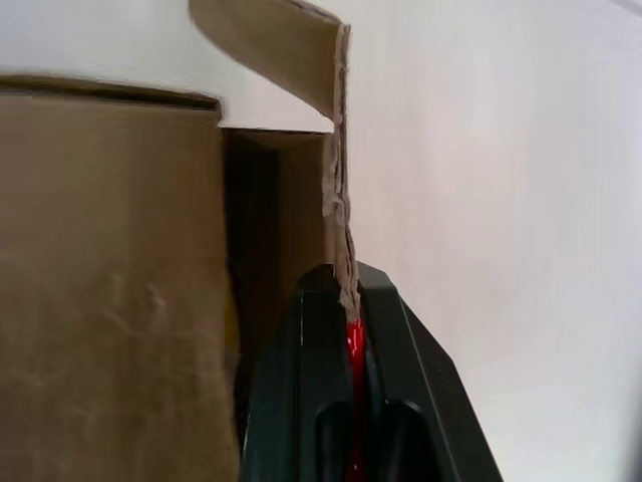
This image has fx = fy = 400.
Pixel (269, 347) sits 0.064 m from the camera.
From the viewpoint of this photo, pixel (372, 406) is 0.060 m away.
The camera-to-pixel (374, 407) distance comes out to 0.060 m.
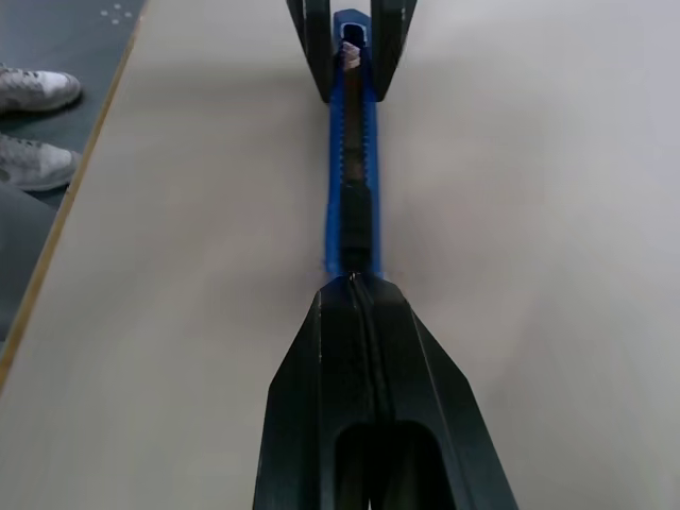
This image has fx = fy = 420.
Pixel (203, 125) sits 0.129 m from the camera.
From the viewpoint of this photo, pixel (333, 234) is 0.108 m away.
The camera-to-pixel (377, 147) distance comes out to 0.125 m.
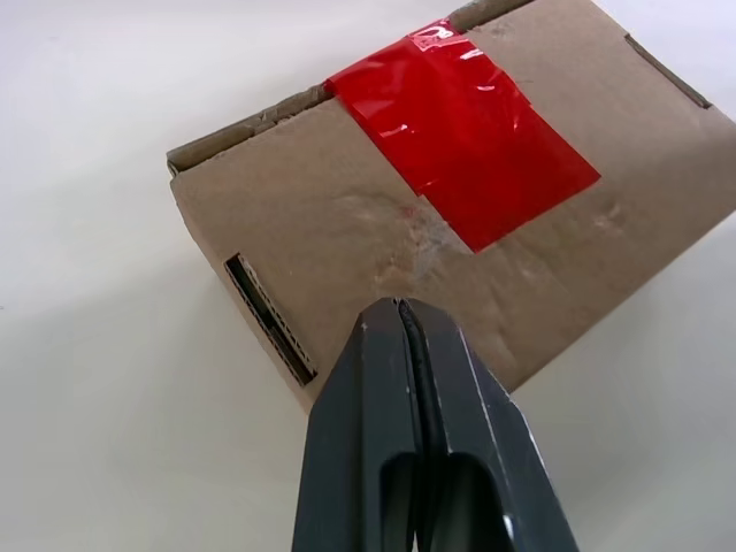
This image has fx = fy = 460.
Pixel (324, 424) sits 0.062 m from the camera.
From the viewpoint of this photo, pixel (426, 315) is 0.085 m away.
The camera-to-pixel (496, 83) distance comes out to 0.128 m.
